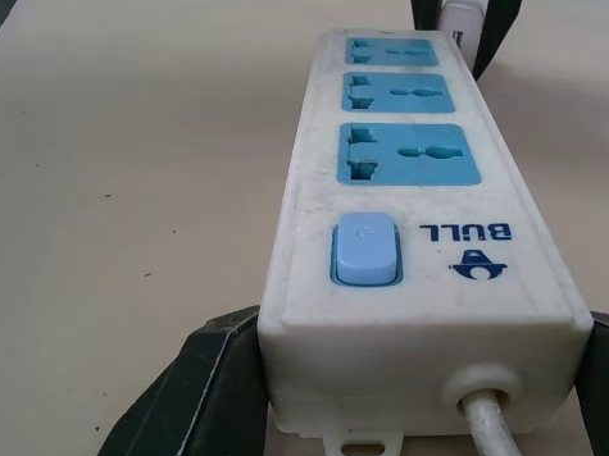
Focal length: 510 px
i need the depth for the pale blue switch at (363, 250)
Roughly 9 centimeters
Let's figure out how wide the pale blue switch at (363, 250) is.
Roughly 1 centimeter
